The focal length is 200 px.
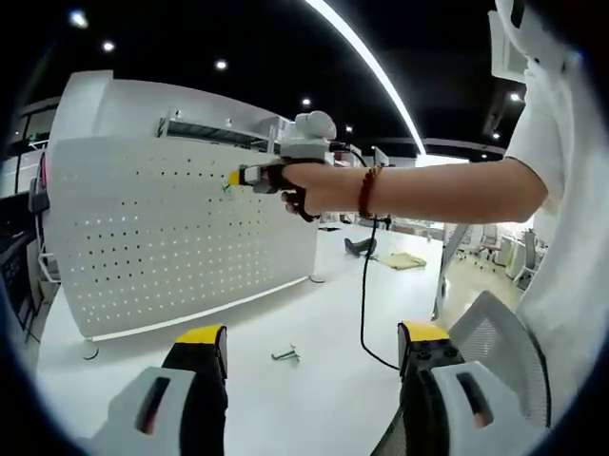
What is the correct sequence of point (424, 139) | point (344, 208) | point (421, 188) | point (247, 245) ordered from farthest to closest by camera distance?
point (424, 139)
point (247, 245)
point (344, 208)
point (421, 188)

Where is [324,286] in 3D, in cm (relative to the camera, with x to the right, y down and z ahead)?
(4.9, 17.1, 62.3)

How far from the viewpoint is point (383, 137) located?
16.172ft

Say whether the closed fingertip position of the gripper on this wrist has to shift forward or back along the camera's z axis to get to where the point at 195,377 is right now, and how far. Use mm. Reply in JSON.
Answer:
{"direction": "back", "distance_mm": 71}

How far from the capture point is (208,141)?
2.39 metres

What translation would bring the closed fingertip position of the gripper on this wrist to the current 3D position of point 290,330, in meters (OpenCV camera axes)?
(-0.037, 0.156, 0.265)

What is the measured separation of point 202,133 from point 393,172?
2672 millimetres

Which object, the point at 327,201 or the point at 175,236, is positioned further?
the point at 175,236

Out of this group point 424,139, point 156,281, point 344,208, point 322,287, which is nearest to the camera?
point 344,208

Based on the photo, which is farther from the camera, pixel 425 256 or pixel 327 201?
pixel 425 256

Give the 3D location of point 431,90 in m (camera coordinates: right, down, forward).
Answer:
(2.010, -2.339, 2.229)

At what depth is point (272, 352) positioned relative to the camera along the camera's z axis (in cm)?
31.3

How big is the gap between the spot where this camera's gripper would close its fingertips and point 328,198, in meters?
0.15

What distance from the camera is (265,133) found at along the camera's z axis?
2863 millimetres

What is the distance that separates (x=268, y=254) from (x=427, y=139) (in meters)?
5.40

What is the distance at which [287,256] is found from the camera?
1.906 ft

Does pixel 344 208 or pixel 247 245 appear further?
pixel 247 245

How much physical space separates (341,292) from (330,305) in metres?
0.09

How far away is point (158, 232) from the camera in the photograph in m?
0.29

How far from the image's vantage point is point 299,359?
0.30 m

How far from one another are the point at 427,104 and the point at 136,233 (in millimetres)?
4259

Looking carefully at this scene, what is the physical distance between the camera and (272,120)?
277.0 cm

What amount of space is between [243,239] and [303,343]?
0.26 meters

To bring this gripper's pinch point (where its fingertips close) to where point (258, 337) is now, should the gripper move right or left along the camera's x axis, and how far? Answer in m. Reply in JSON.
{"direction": "left", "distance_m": 0.099}

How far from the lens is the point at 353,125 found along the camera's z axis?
444.2 cm

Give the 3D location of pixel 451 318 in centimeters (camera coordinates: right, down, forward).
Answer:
(156.4, 95.0, 165.9)

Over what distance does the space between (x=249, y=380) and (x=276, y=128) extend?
315.7 cm
